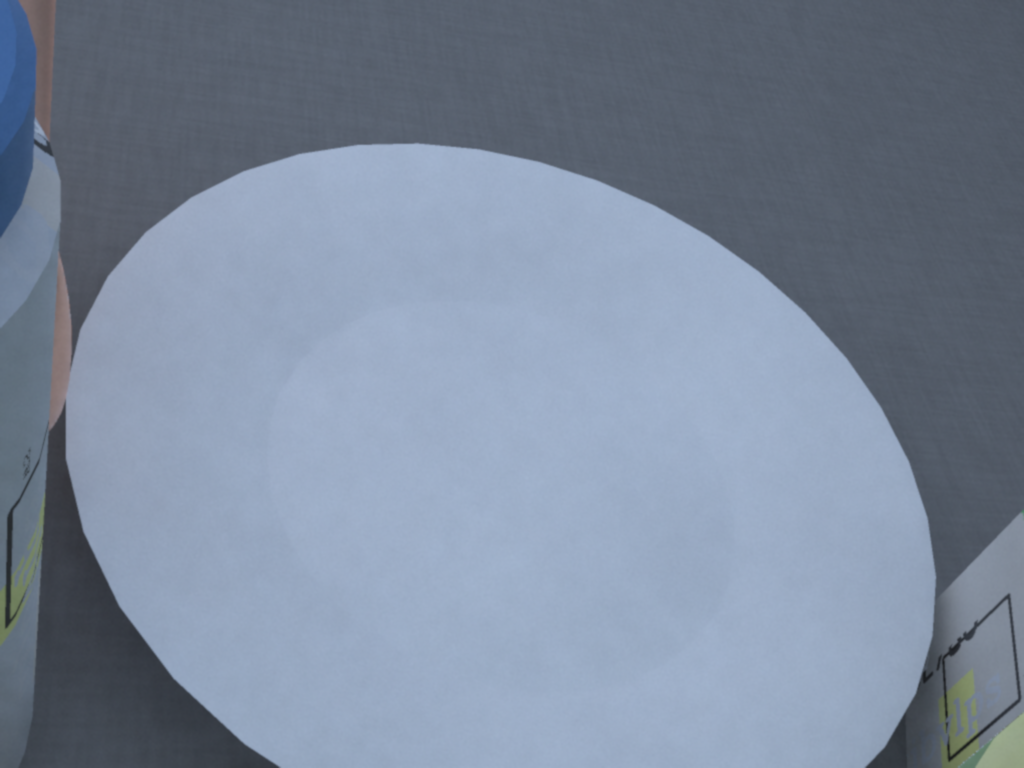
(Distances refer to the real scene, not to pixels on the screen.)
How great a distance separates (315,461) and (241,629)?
0.175 feet

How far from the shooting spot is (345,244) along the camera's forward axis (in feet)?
1.07

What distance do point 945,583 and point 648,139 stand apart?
0.17 meters

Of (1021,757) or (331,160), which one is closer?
(1021,757)

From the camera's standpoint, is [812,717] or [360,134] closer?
[812,717]

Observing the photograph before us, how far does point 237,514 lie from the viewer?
267mm

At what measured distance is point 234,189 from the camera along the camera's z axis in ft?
1.03

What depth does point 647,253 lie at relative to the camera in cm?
35.3

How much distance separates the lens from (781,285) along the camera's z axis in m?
0.39

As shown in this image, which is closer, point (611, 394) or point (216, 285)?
point (216, 285)

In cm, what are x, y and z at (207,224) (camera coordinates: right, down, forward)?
(-7.2, -3.8, 30.6)

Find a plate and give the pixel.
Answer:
(492,478)

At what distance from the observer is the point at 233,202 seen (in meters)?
0.31

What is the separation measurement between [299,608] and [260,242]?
0.324ft

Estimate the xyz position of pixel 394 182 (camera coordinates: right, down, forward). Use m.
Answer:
(-0.031, -0.053, 0.339)

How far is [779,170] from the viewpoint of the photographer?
0.43m

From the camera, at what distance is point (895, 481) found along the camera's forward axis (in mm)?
315

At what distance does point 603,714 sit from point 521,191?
0.15m
